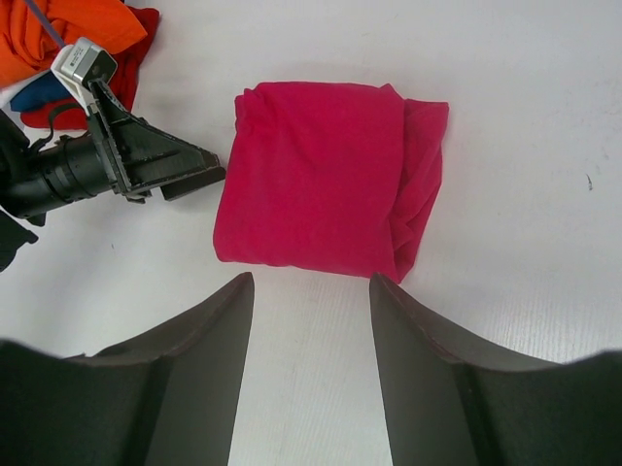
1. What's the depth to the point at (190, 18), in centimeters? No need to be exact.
The depth is 55 centimeters.
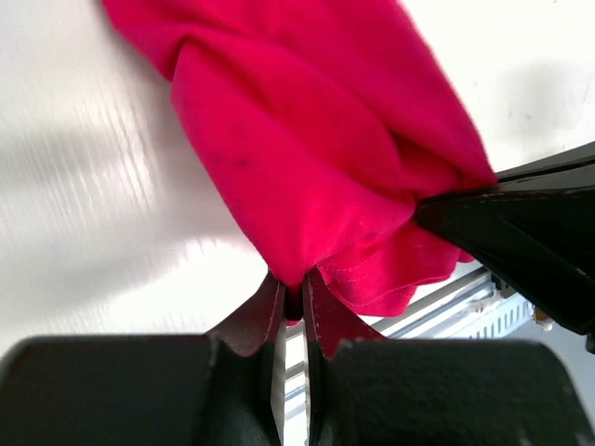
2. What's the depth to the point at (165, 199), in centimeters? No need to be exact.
The depth is 21 centimeters.
